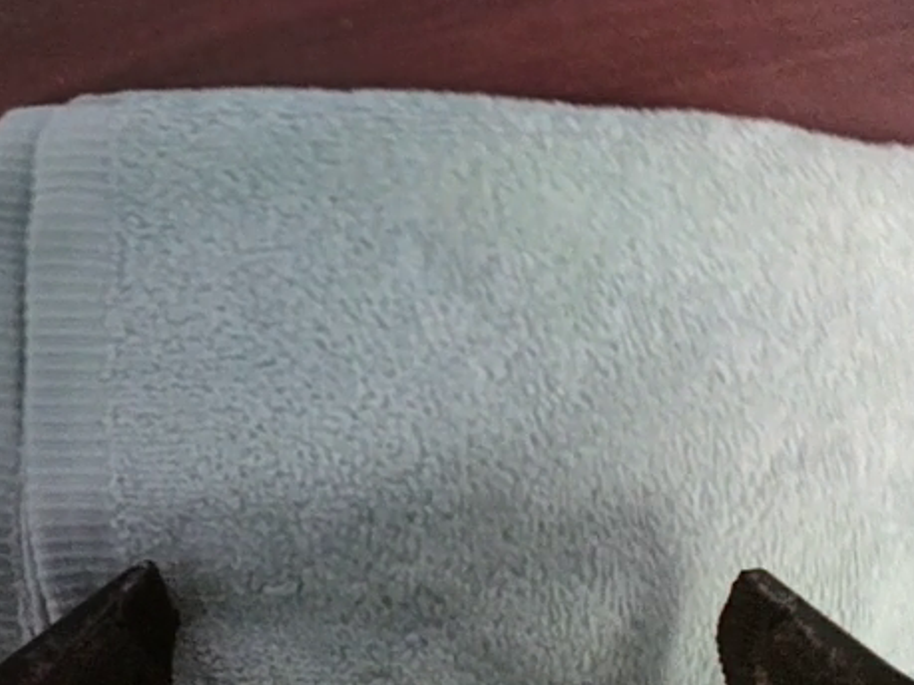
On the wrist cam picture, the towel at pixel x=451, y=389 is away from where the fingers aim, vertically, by 2.6 centimetres up.
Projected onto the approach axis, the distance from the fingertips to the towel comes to 2.6 centimetres.
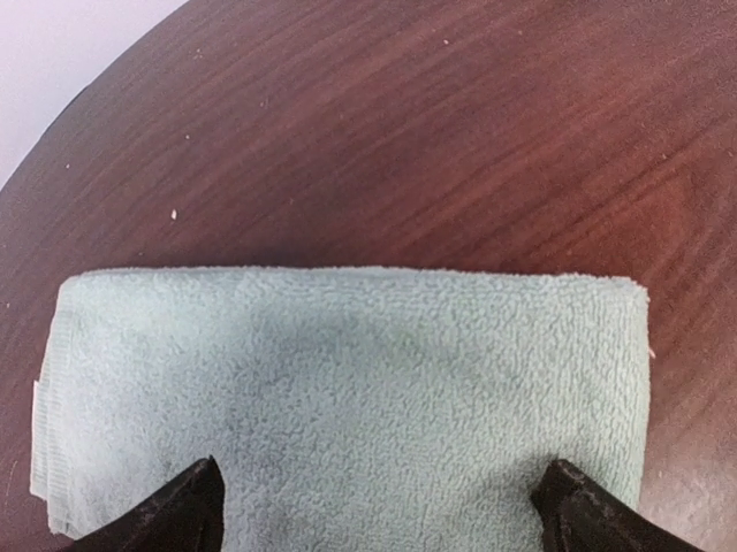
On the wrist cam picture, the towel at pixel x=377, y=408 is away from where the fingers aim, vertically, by 1.3 centimetres up.
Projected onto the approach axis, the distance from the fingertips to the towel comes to 1.7 centimetres.
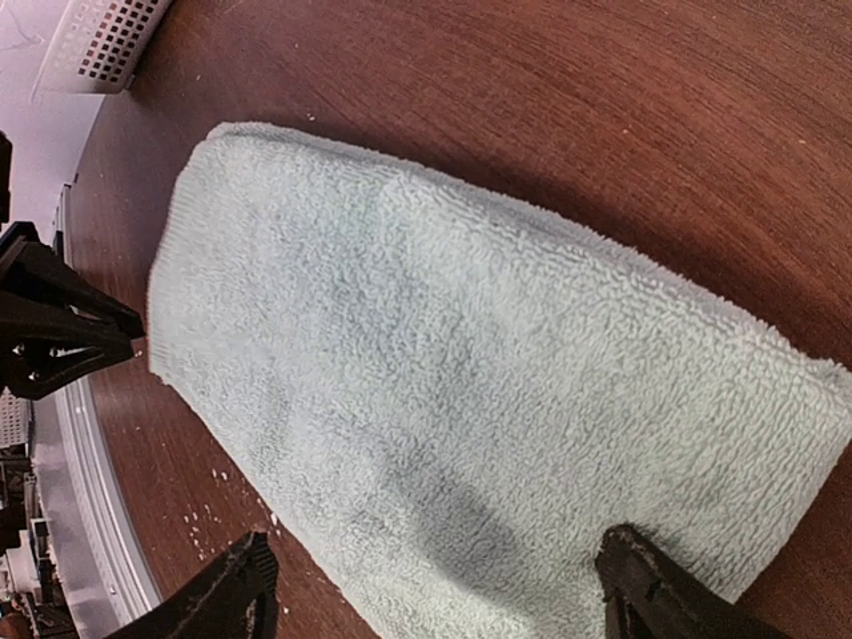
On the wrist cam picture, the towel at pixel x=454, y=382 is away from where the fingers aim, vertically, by 2.9 centimetres up.
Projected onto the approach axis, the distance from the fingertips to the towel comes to 3.0 centimetres.
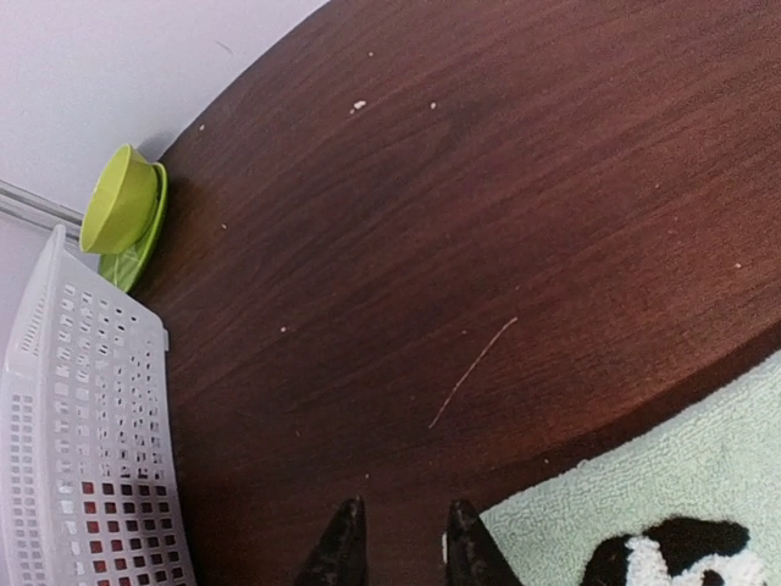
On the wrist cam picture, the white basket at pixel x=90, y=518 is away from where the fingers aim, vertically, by 7.4 centimetres down.
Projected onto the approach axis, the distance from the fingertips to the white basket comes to 2.6 centimetres.
